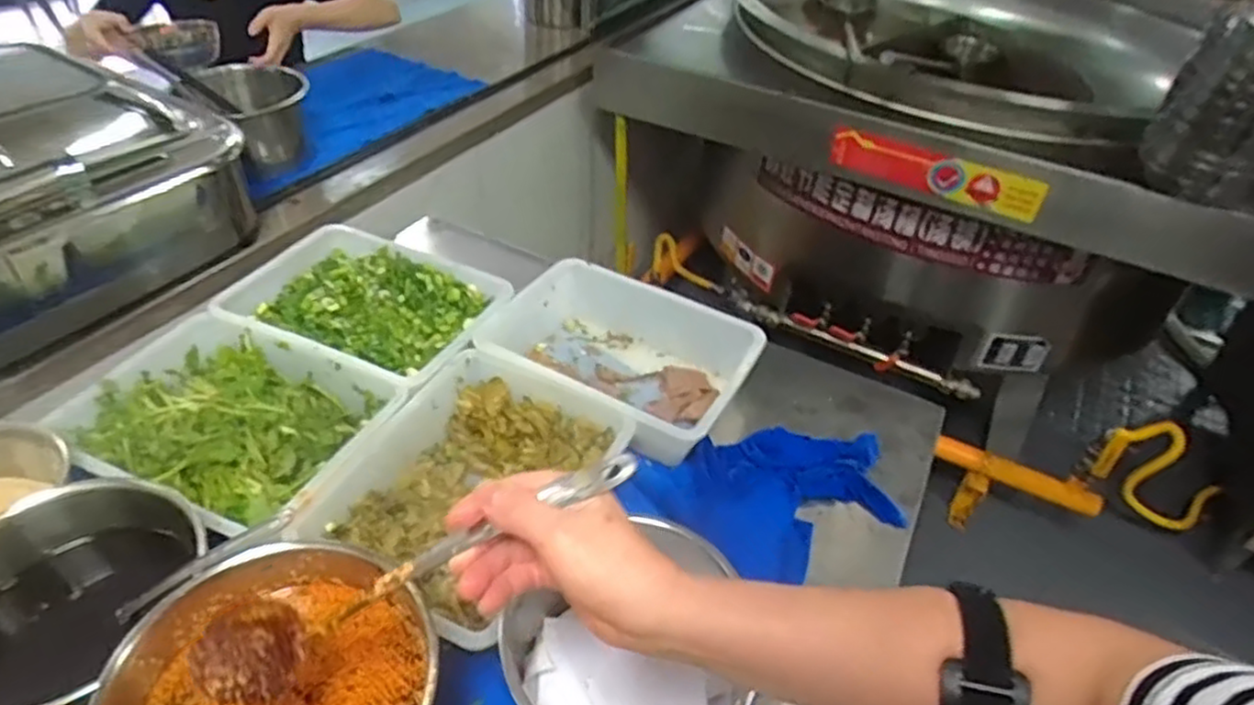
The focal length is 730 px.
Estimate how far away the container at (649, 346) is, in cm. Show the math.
Edges: (526, 285), (723, 411)
Real span ≈ 26.3 cm
Apparent span = √((723 − 526)² + (411 − 285)²) = 234 px
Distance from the camera = focal length × real span ÷ apparent span = 730 × 26.3 ÷ 234 = 82.0 cm
